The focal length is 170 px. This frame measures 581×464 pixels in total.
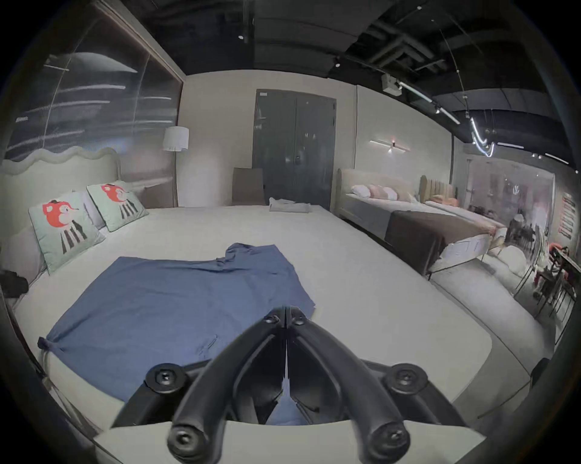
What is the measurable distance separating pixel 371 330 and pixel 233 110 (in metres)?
3.249

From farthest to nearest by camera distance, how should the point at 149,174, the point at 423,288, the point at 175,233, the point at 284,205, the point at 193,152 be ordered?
the point at 193,152
the point at 149,174
the point at 284,205
the point at 175,233
the point at 423,288

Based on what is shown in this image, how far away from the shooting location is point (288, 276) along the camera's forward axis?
18.09 inches

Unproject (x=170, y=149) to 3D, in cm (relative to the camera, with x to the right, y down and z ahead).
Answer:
(-161.0, -112.5, 176.7)

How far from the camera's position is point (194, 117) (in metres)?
2.224

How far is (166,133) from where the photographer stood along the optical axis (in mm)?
1595

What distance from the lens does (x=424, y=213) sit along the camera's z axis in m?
1.676

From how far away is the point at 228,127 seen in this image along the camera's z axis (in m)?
2.414

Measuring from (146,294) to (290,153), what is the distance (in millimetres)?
2908

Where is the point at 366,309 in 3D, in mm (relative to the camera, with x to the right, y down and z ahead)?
(178, 178, 351)

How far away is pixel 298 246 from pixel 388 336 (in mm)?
458

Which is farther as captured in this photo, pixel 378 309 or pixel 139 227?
pixel 139 227

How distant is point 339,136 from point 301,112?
0.805 meters

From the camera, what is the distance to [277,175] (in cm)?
286.0

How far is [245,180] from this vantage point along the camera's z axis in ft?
6.447

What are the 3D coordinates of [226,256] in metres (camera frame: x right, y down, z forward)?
(-0.204, 0.075, 0.523)

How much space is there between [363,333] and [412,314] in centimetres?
15.5

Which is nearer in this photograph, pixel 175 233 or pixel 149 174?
pixel 175 233

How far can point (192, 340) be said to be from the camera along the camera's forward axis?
9.27 inches

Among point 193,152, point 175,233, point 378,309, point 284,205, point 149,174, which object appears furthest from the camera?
point 193,152

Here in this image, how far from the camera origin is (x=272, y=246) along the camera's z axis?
23.78 inches

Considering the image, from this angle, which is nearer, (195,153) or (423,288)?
(423,288)

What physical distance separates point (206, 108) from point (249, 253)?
305.3 cm
